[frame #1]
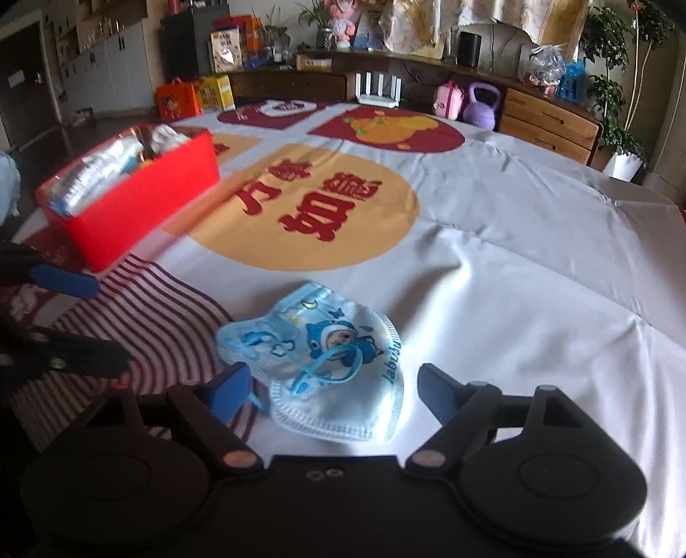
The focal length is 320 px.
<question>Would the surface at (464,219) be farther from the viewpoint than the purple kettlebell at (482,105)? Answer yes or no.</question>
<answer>No</answer>
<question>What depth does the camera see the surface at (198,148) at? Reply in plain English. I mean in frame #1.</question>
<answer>The camera's distance to the surface at (198,148) comes out to 28.2 centimeters.</answer>
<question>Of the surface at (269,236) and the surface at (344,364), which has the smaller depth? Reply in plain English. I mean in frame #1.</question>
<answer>The nearer to the camera, of the surface at (269,236) and the surface at (344,364), is the surface at (344,364).</answer>
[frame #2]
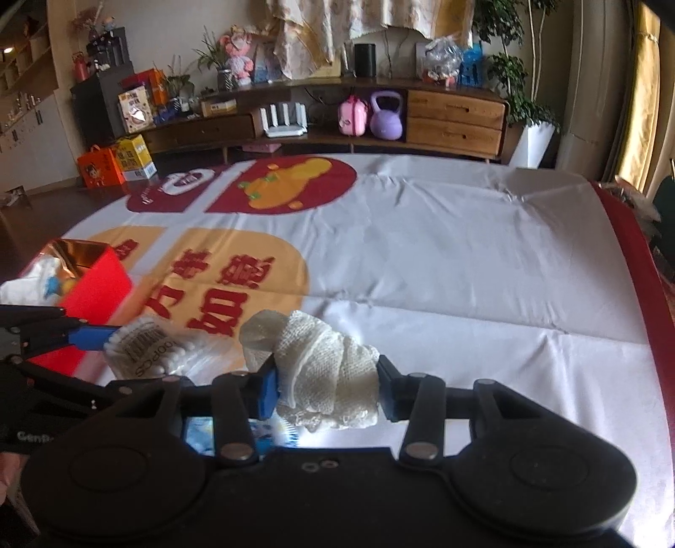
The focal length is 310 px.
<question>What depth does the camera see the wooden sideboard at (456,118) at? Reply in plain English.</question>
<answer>Measured from the camera, the wooden sideboard at (456,118) is 130.7 centimeters away.</answer>
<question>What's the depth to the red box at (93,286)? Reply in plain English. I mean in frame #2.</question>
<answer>Seen from the camera, the red box at (93,286) lies at a depth of 26.8 centimeters.</answer>
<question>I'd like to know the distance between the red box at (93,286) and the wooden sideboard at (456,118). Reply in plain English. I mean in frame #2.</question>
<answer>The segment joining the red box at (93,286) and the wooden sideboard at (456,118) has a length of 159.7 centimeters.</answer>
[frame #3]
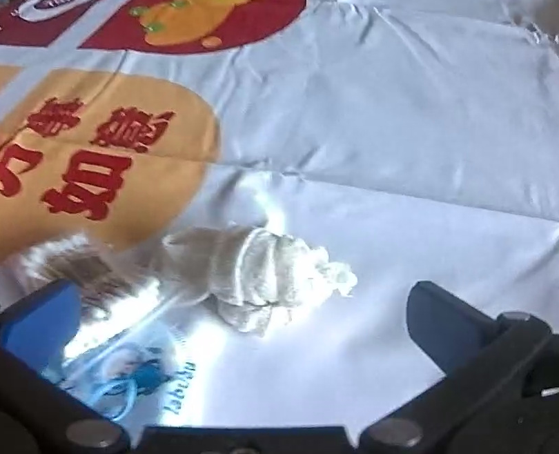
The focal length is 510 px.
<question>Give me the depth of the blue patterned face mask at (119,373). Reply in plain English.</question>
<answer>The camera sees the blue patterned face mask at (119,373) at a depth of 23.0 centimeters.</answer>
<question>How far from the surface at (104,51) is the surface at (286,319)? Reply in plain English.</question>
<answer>A straight line from the surface at (286,319) to the surface at (104,51) would be 35.8 centimeters long.</answer>
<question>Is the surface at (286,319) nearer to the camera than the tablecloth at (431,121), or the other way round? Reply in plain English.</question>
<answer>Of the two, the tablecloth at (431,121) and the surface at (286,319), the one nearest the camera is the surface at (286,319).</answer>
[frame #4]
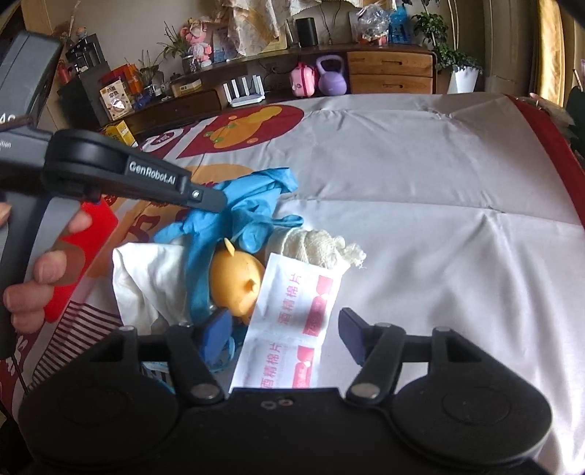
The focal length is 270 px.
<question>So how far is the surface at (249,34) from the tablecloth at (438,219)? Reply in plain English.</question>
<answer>Taking depth into account, the surface at (249,34) and the tablecloth at (438,219) are 183.2 centimeters apart.</answer>
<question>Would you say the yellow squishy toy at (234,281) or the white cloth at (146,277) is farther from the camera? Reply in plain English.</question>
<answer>Of the yellow squishy toy at (234,281) and the white cloth at (146,277), the more remote from the camera is the white cloth.</answer>
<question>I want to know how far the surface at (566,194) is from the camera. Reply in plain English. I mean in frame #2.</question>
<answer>Measured from the camera, the surface at (566,194) is 36.8 centimeters away.</answer>
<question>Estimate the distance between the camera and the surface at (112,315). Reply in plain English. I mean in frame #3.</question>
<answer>The camera's distance to the surface at (112,315) comes out to 24.2 centimeters.</answer>
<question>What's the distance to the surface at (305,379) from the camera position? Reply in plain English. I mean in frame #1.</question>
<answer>The surface at (305,379) appears at a camera distance of 15.5 centimeters.</answer>
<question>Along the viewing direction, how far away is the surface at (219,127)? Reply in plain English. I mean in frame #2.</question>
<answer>Measured from the camera, the surface at (219,127) is 161.6 centimeters away.</answer>
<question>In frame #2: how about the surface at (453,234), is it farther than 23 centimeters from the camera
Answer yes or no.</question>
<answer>Yes</answer>
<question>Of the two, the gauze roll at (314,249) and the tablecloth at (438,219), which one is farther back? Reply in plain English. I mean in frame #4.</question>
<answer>Comparing the tablecloth at (438,219) and the gauze roll at (314,249), the more distant object is the tablecloth.</answer>
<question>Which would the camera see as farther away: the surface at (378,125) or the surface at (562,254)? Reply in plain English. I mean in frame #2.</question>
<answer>Between the surface at (562,254) and the surface at (378,125), the one that lies farther from the camera is the surface at (378,125).</answer>
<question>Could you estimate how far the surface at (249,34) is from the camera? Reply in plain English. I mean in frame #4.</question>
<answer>The distance between the lens and the surface at (249,34) is 136.9 centimeters.</answer>
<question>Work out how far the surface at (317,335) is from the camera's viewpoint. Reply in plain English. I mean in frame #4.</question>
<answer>The estimated depth of the surface at (317,335) from the camera is 14.0 centimeters.</answer>
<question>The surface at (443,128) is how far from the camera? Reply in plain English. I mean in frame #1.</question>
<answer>The z-distance from the camera to the surface at (443,128) is 46.4 centimeters.</answer>
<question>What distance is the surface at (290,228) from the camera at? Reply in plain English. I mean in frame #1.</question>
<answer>Looking through the camera, the surface at (290,228) is about 27.0 centimeters away.</answer>
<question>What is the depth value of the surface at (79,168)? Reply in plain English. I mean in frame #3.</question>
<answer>Looking through the camera, the surface at (79,168) is about 34.8 centimeters away.</answer>
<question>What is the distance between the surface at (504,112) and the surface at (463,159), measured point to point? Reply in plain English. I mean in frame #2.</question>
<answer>A straight line from the surface at (504,112) to the surface at (463,159) would be 36.3 centimeters long.</answer>
